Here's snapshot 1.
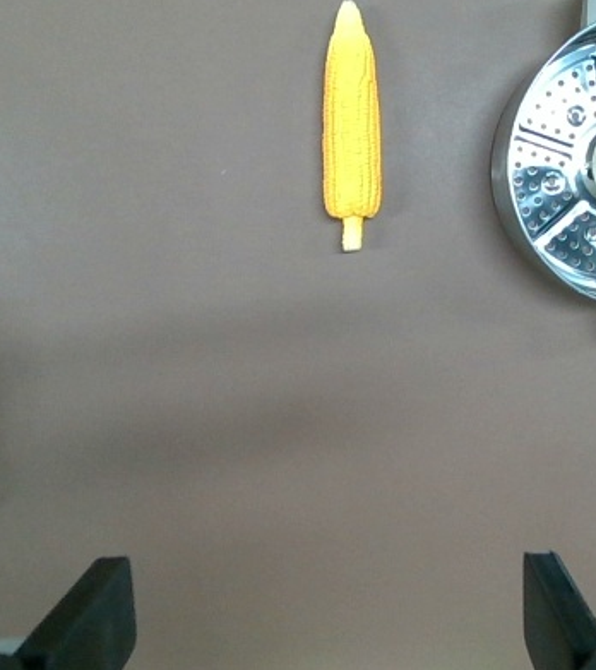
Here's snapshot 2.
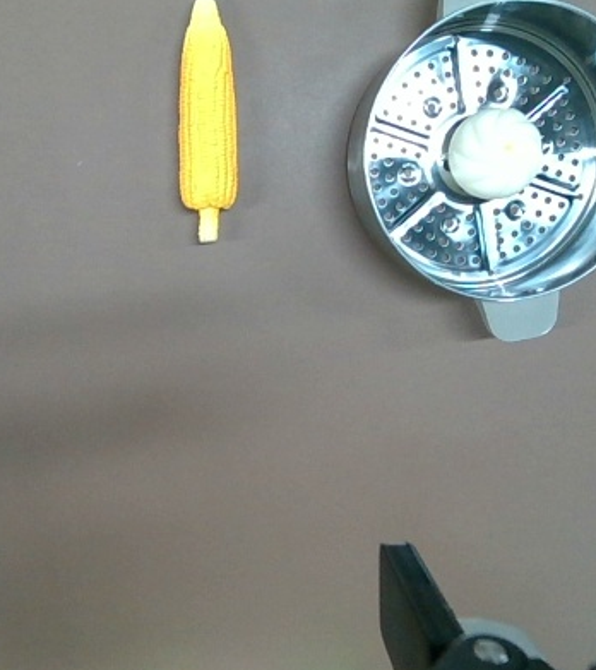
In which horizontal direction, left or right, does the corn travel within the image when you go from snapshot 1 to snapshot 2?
left
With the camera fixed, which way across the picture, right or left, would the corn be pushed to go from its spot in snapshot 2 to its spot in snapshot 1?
right
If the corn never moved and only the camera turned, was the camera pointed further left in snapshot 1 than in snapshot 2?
yes
